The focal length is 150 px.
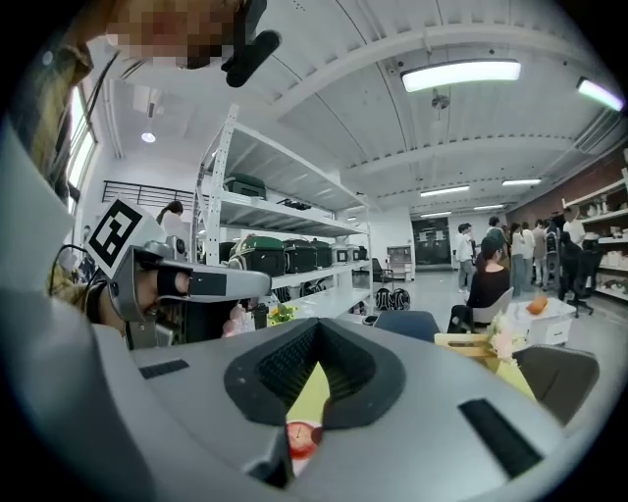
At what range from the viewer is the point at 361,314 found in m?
2.37

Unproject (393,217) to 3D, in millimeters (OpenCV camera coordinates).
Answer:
(2931, -1154, 5258)

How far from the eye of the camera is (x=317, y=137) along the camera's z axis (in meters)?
2.00

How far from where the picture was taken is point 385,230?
5.42 metres

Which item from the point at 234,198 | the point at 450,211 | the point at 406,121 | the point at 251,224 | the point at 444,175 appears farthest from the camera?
the point at 450,211

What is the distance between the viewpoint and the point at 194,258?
899mm

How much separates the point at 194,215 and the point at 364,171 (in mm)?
2915

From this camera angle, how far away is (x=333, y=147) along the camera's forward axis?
7.393 ft

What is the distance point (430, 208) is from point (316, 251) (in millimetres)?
5874

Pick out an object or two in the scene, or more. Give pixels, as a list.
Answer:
- apple (296, 434)

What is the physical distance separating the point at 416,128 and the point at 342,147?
1.23 metres

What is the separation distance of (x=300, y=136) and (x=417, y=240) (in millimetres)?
5452

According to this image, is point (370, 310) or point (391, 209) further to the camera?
point (391, 209)

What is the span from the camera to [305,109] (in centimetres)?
145.4

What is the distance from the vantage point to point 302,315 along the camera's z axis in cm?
124.3

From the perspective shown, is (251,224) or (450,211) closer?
(251,224)

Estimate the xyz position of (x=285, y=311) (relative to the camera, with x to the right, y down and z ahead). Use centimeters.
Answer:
(-20.1, 40.1, 87.5)

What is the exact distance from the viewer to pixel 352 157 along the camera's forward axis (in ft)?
8.32
